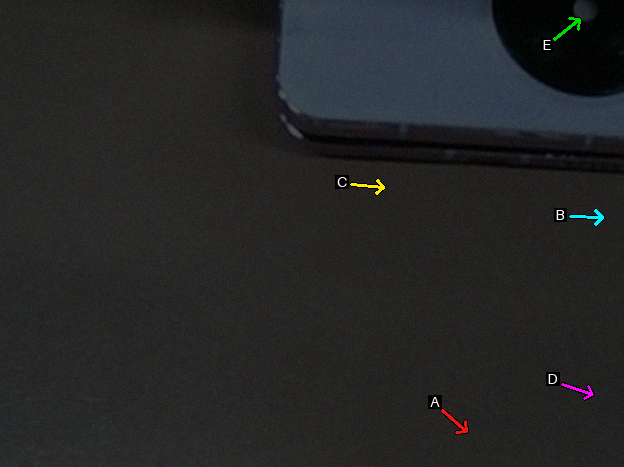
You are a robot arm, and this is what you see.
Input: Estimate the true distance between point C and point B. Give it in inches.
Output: 1.6 inches
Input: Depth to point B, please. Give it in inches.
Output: 6.1 inches
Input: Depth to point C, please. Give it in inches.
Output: 6.2 inches
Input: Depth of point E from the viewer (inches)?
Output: 5.7 inches
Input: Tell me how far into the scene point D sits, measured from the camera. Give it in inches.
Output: 5.8 inches
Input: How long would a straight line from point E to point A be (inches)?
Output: 2.8 inches
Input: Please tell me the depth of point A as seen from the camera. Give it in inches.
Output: 5.8 inches
